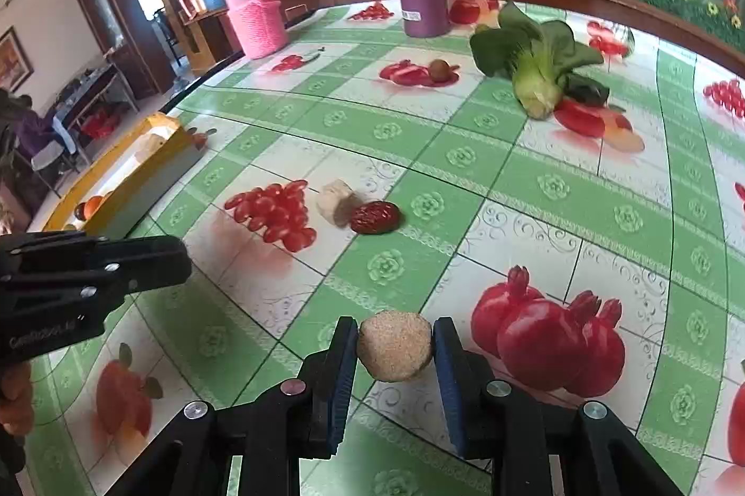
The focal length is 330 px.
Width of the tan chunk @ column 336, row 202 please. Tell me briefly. Close to 0.9 inches.
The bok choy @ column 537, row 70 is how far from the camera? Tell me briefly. Somewhere near 8.8 inches.
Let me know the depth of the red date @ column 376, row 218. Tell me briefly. About 7.4 inches.
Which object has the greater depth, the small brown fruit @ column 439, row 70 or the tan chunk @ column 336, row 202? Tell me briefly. The farther one is the small brown fruit.
